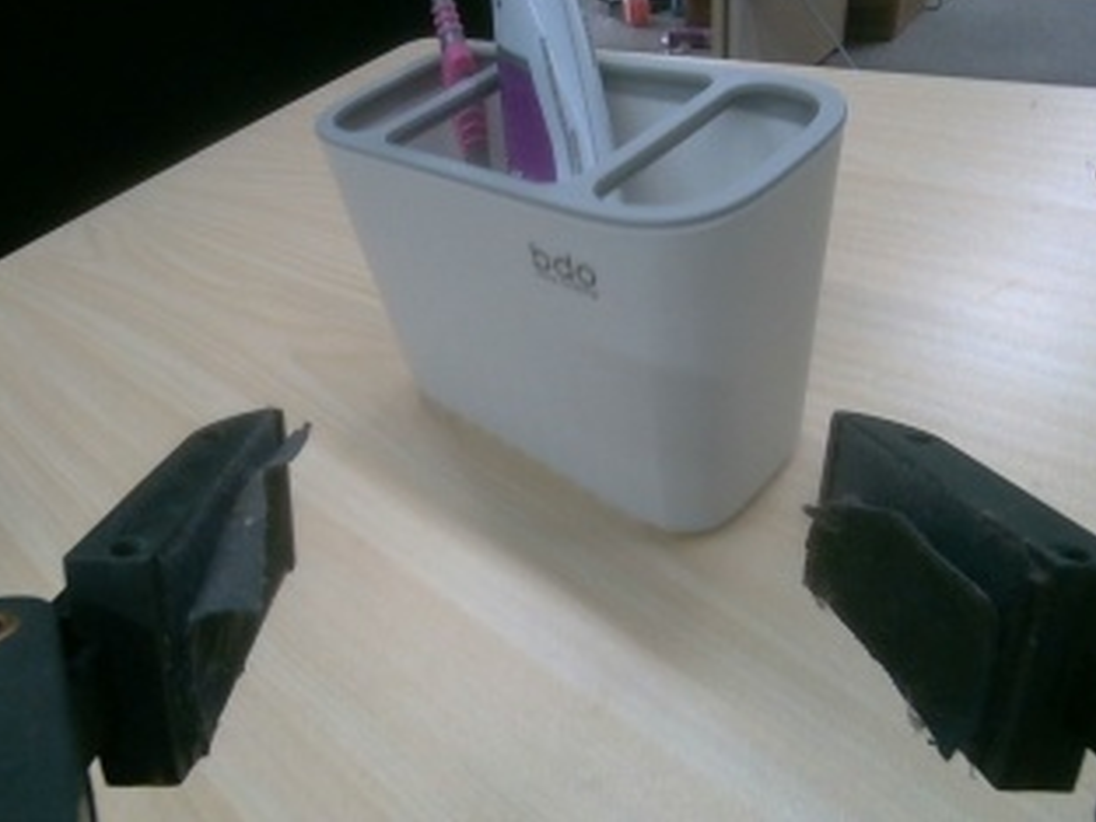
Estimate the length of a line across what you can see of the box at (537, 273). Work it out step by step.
Physical size ≈ 13.6 cm
Opposite edges: (365, 249), (812, 313)
Size in the image = √((812 - 365)² + (313 - 249)²) = 452 px
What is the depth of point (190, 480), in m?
0.079
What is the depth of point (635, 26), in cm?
251.1
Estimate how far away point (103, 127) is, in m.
0.550
